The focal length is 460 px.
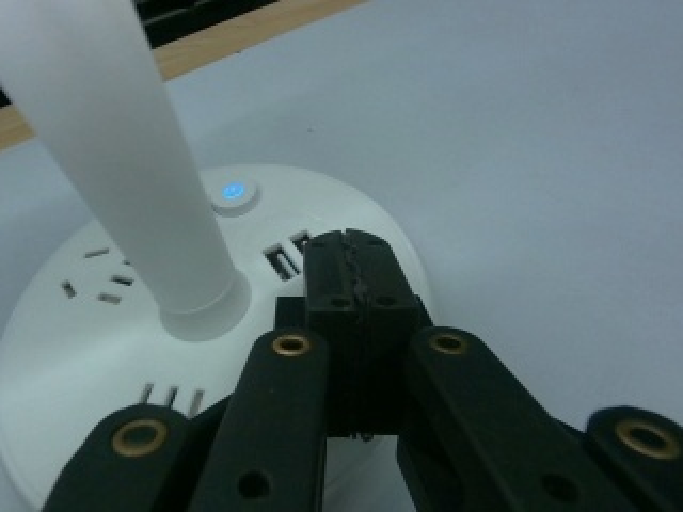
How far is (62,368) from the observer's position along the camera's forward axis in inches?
4.28

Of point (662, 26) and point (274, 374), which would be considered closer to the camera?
point (274, 374)

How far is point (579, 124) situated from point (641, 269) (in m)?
0.076

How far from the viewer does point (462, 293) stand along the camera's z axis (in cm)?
15.1

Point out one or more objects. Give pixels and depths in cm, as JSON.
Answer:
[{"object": "small button", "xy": [233, 193], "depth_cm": 14.2}]

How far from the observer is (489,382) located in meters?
0.063

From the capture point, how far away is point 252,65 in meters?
0.257

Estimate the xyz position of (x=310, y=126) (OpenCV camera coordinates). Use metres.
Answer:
(-0.015, -0.060, 0.214)

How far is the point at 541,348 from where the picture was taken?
0.450 ft

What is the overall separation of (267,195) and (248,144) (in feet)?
0.254

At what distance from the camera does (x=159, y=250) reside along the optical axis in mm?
90

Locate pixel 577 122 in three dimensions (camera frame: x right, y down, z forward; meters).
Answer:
(0.097, -0.056, 0.201)

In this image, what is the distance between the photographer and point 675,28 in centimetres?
24.3

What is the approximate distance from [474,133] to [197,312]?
147 millimetres

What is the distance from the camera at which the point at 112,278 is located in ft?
0.416

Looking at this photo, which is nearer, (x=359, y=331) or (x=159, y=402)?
(x=359, y=331)

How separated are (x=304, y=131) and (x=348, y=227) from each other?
96 millimetres

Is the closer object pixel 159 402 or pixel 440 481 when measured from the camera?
pixel 440 481
